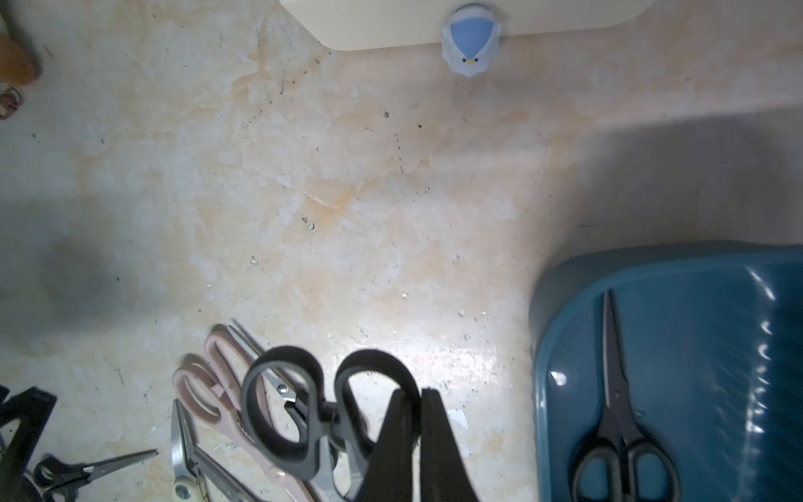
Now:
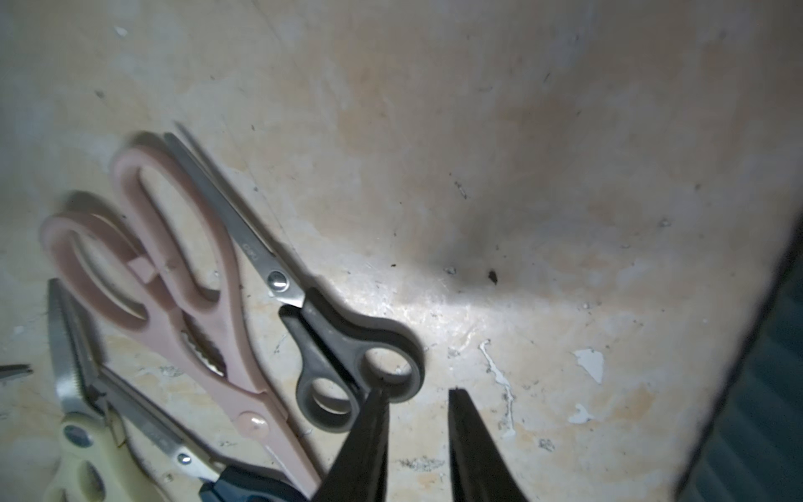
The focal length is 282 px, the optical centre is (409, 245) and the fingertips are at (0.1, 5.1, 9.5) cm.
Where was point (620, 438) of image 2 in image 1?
[494, 465]
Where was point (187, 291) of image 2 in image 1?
[239, 399]
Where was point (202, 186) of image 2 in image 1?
[244, 346]
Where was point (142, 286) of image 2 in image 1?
[217, 399]
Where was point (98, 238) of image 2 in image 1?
[197, 377]
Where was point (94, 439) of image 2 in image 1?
[191, 493]
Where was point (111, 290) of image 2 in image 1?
[202, 402]
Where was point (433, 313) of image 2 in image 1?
[364, 396]
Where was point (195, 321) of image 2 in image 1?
[243, 415]
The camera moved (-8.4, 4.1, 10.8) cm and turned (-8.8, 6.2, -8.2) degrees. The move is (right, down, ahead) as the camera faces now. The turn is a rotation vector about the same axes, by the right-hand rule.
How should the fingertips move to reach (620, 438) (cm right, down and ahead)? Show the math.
Same point in image 1: (494, 465)
Lens distortion: small
Without the rotation = (494, 465) rotated by (8.8, -6.2, 8.2) degrees = (430, 405)
Shift in x = 430 - 620 = -190 px
Pixels from centre = 430 - 409 = 21 px
Depth = (focal length * move right - pixels from centre * move ahead) / shift = (282 * (-8.4) - 21 * 10.8) / (-190) = (-2368.8 - 226.8) / (-190) = -2595.6 / (-190) = 13.7 cm
Right of the camera ≈ 10.2 cm
Down from the camera ≈ 8.8 cm
Offset = (right, down, depth) - fingertips = (10.2, 8.8, 13.7) - (0.1, 5.1, 9.5) = (10.1, 3.7, 4.2) cm
Would the fingertips close on that exact spot? no
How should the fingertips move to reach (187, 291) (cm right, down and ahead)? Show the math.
Same point in image 1: (239, 399)
Lens distortion: small, but non-square pixels can throw off triangulation
Estimated depth ≈ 12.6 cm
Right of the camera ≈ -10.0 cm
Down from the camera ≈ 1.9 cm
Offset = (right, down, depth) - fingertips = (-10.0, 1.9, 12.6) - (0.1, 5.1, 9.5) = (-10.1, -3.2, 3.1) cm
Would the fingertips close on that exact spot? no
